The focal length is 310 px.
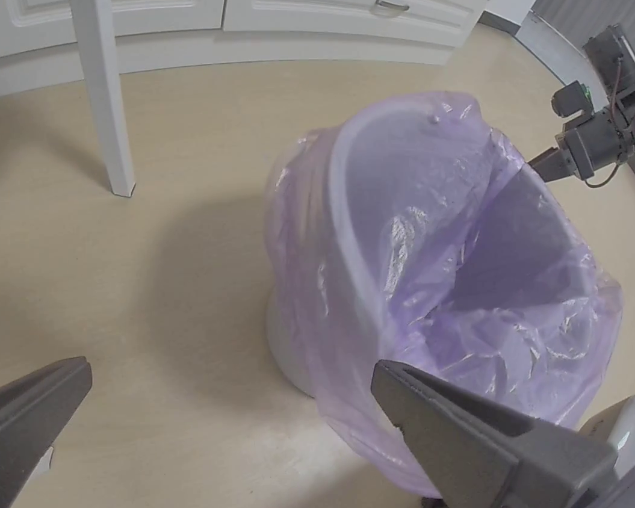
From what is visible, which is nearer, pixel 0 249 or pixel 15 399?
pixel 15 399

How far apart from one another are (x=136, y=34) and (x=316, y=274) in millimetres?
522

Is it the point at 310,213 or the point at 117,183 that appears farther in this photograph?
the point at 117,183

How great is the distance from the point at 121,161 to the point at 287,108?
34.7cm

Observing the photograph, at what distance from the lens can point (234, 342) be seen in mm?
334

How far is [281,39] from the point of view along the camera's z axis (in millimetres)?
555

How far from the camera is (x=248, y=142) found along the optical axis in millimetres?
470

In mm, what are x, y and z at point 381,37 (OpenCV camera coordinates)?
(186, -523, 677)

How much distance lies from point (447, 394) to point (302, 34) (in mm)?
698

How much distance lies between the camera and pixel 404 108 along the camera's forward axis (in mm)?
202

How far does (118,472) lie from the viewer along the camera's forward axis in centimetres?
23.2

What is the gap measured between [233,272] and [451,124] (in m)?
0.276

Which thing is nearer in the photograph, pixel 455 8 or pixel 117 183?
pixel 117 183

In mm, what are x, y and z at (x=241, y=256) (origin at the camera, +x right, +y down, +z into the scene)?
(-93, 4, 381)

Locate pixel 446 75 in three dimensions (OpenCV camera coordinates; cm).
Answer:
(44.3, -54.8, 90.8)

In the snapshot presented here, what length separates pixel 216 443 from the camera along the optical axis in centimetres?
28.3

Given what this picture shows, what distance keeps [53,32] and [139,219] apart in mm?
346

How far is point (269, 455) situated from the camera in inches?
11.75

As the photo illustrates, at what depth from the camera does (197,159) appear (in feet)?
1.377

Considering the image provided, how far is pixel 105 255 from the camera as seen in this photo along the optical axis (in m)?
0.310

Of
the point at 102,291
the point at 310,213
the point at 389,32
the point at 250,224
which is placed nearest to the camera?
the point at 310,213

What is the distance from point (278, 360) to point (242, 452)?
10.5cm

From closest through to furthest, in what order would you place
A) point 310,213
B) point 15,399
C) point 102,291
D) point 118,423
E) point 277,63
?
point 15,399, point 310,213, point 118,423, point 102,291, point 277,63
